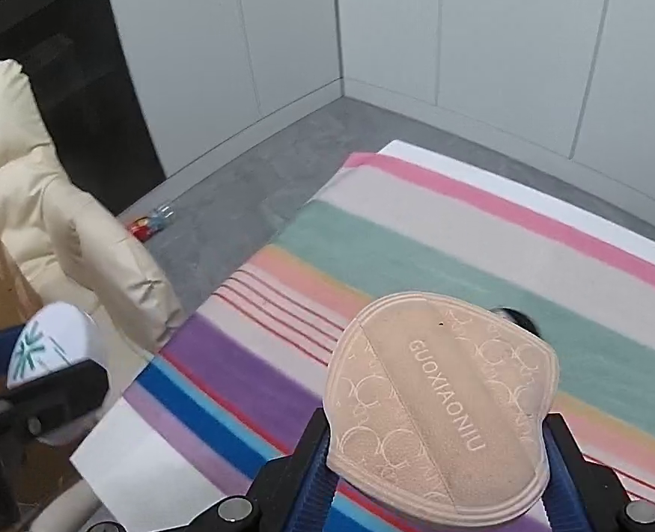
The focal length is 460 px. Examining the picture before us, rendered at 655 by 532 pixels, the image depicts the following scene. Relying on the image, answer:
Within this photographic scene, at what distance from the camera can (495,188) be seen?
20.20 inches

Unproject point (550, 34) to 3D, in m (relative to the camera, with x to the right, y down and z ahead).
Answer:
(0.521, -0.601, 0.956)

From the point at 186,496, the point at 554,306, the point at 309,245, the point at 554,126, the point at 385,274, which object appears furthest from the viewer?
the point at 554,126

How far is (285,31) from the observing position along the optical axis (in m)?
1.36

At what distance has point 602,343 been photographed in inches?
13.90

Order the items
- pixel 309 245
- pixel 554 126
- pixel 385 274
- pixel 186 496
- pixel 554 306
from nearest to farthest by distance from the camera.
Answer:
pixel 186 496, pixel 554 306, pixel 385 274, pixel 309 245, pixel 554 126

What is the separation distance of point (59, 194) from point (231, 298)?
31.4 centimetres

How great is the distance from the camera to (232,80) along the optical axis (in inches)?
52.19

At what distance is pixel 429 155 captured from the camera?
573 millimetres

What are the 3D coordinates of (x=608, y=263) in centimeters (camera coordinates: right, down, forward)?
(28.8, -0.7, 41.3)

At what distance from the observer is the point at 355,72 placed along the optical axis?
1568 mm

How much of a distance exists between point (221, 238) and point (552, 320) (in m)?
0.99

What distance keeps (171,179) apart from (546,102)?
1098 millimetres

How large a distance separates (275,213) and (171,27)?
61.1 cm

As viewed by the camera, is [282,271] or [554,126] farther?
[554,126]

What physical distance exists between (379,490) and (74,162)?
125.6cm

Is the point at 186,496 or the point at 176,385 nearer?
the point at 186,496

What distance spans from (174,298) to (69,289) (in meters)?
0.24

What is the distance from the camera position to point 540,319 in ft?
1.25

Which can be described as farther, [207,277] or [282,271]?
[207,277]

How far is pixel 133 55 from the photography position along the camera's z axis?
1055 millimetres

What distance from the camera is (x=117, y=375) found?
1.557ft

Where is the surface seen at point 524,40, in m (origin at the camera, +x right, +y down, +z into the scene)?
(0.477, -0.606, 1.023)
